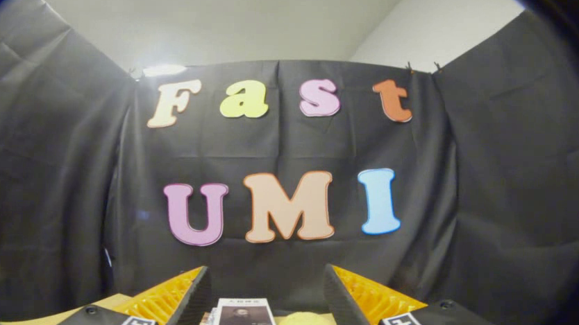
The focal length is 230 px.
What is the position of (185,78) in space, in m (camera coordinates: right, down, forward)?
(-0.597, -0.582, 1.158)

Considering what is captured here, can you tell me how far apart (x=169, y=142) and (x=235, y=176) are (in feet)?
1.328

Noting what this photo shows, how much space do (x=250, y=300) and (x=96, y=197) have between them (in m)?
0.856

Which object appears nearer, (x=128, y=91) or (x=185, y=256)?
(x=185, y=256)

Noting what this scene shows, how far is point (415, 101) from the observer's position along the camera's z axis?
1091 millimetres

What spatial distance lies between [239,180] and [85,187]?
2.415ft

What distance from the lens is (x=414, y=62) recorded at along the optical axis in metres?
1.234

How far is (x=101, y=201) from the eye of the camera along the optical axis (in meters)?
0.782

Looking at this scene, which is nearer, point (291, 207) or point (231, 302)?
point (231, 302)

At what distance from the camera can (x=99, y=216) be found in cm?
75.5

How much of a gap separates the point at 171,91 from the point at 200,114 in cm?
28.8

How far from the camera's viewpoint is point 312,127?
105.9cm

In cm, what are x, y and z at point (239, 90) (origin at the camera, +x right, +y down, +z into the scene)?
(-25.6, -44.0, 112.5)

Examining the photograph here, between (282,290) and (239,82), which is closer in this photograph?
(282,290)

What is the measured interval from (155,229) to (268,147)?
685 mm

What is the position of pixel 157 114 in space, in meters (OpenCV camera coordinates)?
(-0.702, -0.315, 1.065)

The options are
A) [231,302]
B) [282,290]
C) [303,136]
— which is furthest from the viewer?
[303,136]

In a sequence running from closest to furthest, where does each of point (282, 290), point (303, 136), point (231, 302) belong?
point (231, 302) < point (282, 290) < point (303, 136)

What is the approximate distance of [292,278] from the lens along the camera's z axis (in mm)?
831

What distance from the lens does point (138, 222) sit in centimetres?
86.3

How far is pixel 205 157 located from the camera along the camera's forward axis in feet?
3.271

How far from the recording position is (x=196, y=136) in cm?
103.3

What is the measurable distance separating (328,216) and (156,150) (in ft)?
2.924
